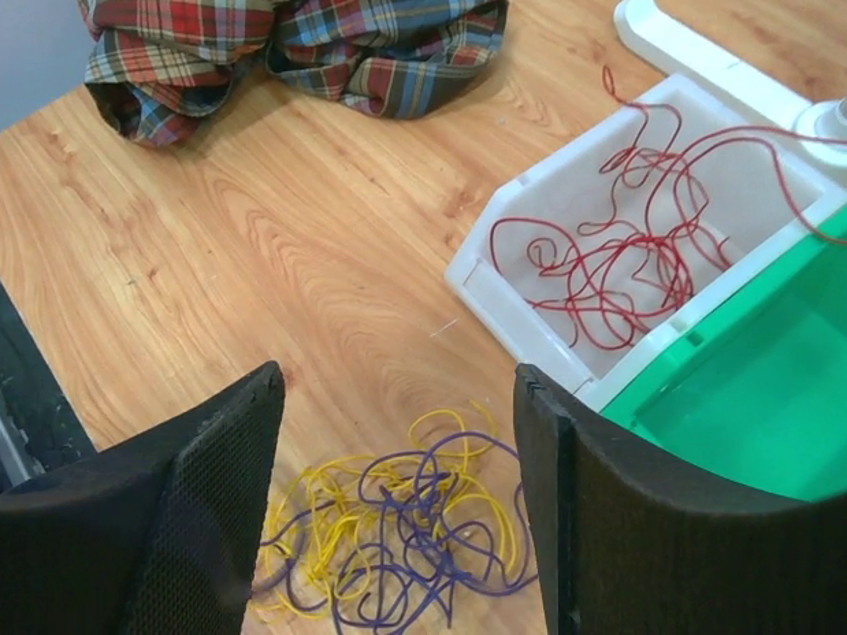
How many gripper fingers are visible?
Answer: Two gripper fingers are visible.
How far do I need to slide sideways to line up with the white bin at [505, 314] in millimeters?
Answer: right: 52 mm
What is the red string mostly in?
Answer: the white bin
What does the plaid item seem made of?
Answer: woven fabric
